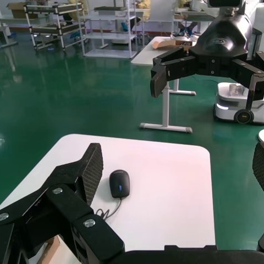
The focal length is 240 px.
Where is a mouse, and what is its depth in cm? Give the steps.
Position in the image: (119, 183)
Edges: (118, 170), (121, 197)
Span in pixels = sqrt((121 - 118)^2 + (197 - 170)^2) = 27 px
True span ≈ 7.6 cm
Depth = focal length * true span / span in pixels = 240 * 7.6 / 27 = 67.6 cm
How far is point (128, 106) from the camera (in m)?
2.808
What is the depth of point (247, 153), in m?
2.145
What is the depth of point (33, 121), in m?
2.487
